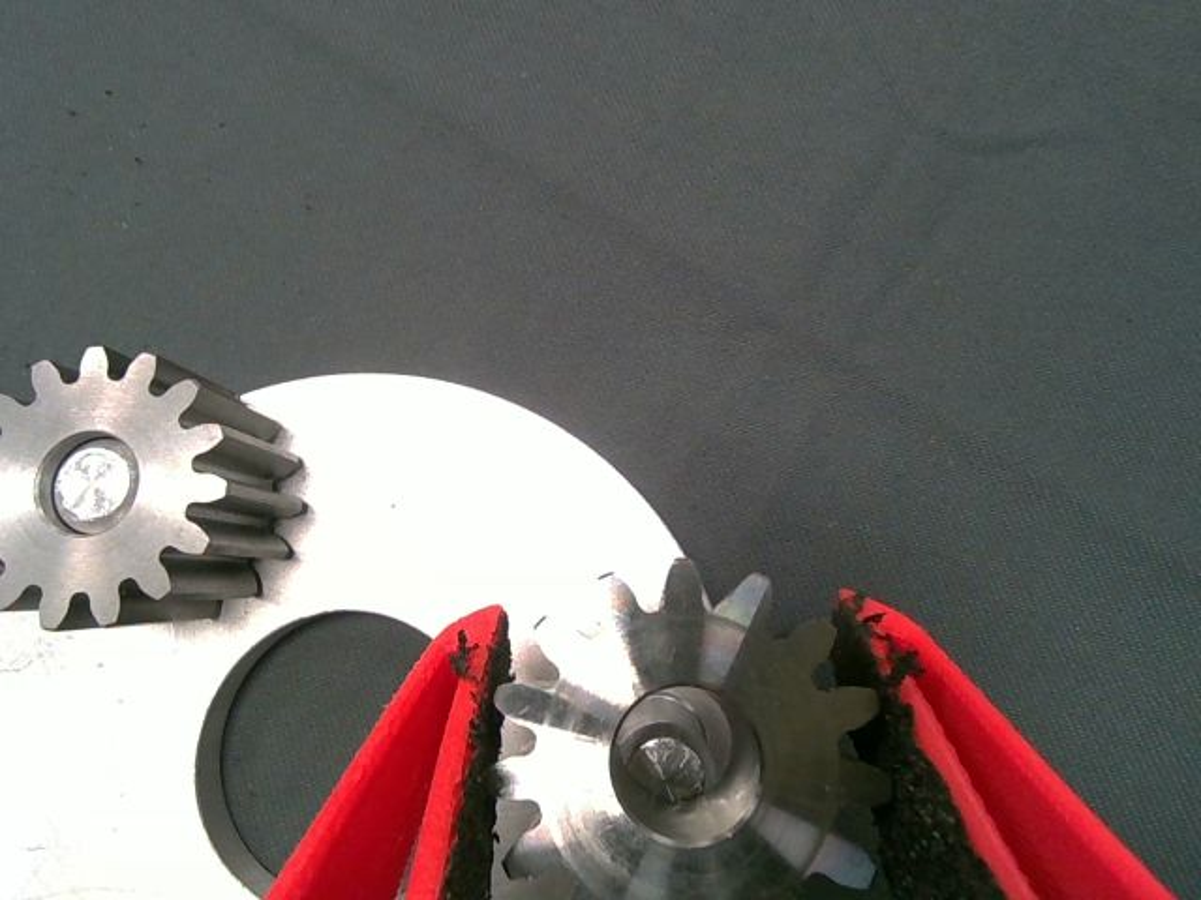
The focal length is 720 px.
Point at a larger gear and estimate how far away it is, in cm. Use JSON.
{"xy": [139, 473], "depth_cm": 10.8}
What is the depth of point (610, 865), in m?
0.073
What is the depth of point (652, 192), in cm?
15.6
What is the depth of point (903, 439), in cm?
14.4
